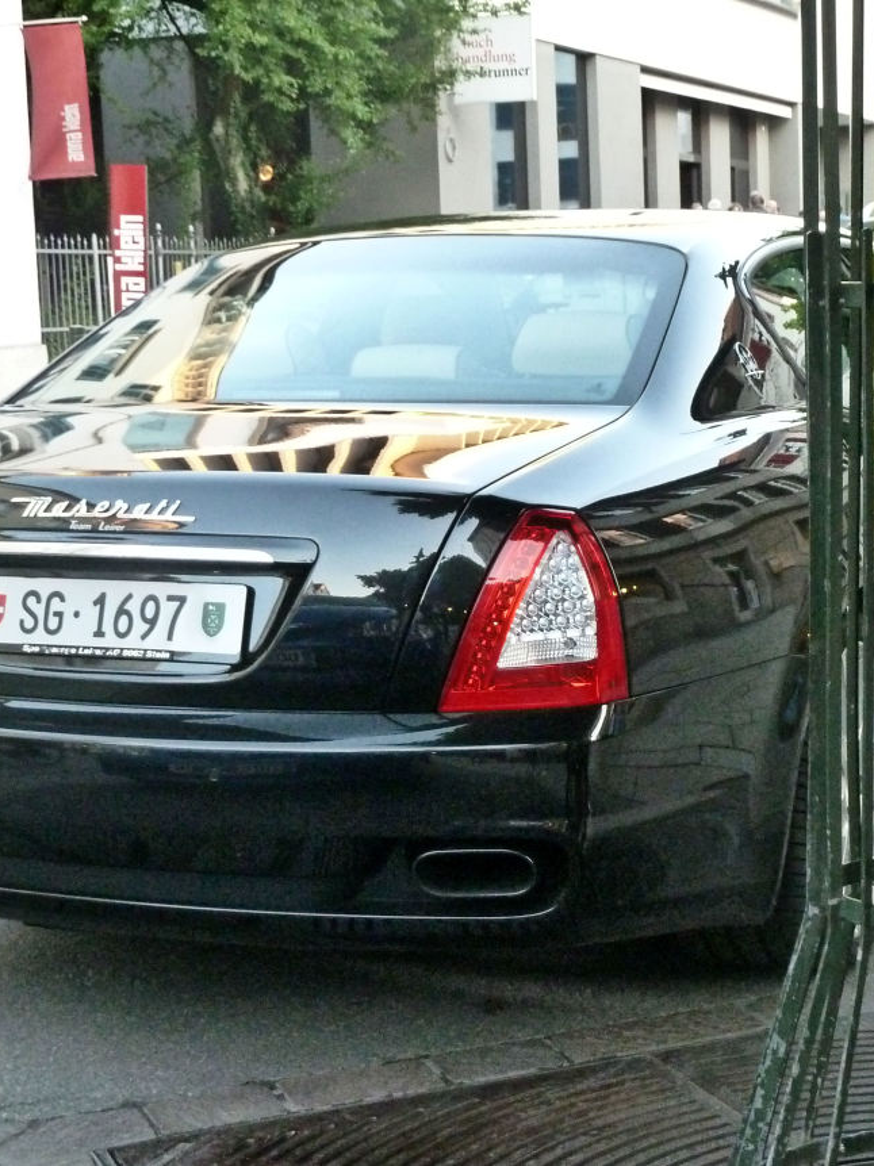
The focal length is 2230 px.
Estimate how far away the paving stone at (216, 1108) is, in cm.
355.7
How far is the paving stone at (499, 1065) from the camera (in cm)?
377.1
